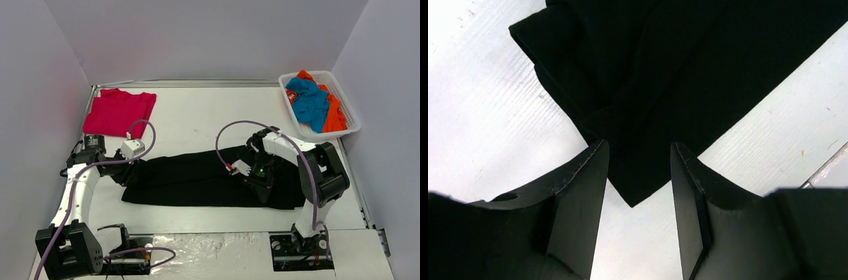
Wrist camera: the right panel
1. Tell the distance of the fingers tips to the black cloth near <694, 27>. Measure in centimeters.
roughly 12.1 cm
